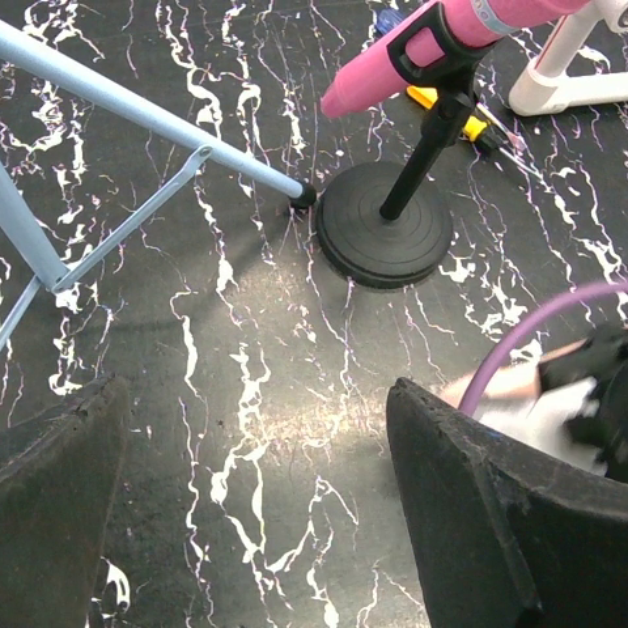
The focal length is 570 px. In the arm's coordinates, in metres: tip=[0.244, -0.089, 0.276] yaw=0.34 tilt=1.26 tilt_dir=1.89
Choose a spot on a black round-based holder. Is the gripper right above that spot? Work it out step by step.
Black round-based holder: pixel (383, 240)
Spot straight below the gripper: (233, 484)
Error right in the picture ≈ 0.114 m
Error up in the picture ≈ 0.184 m
Picture right, in the arm's axes = (cos(yaw), sin(yaw)) = (cos(0.34), sin(0.34)) = (0.943, 0.333)
Picture up, in the arm's axes = (-sin(yaw), cos(yaw)) = (-0.333, 0.943)
Move = error right × picture right + error up × picture up = 0.114 × (0.943, 0.333) + 0.184 × (-0.333, 0.943) = (0.046, 0.211) m
Goal = tip + move = (0.244, -0.089) + (0.046, 0.211) = (0.290, 0.122) m
Length of the move = √(0.046² + 0.211²) = 0.216 m
Lined up (within 0.02 m)? 0.216 ≥ 0.02, so no
